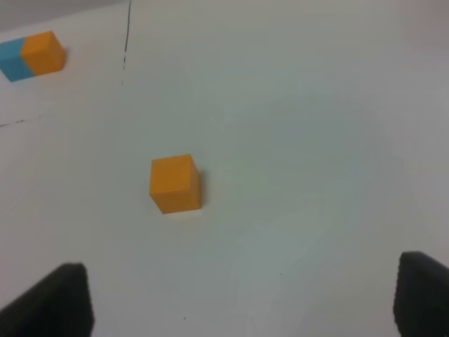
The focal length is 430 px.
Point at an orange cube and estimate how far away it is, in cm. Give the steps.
Position in the image: (176, 182)
Opposite edges: (171, 156), (179, 211)
Size in the image = sqrt((179 - 171)^2 + (211 - 156)^2) = 56 px
Actual size: about 4.8 cm
Distance = focal length * actual size / size in the image = 430 * 4.8 / 56 = 36.9 cm
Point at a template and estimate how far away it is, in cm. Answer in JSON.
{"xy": [31, 55], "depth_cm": 49.8}
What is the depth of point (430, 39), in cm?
45.3
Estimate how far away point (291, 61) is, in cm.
46.4
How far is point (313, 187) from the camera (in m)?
0.364
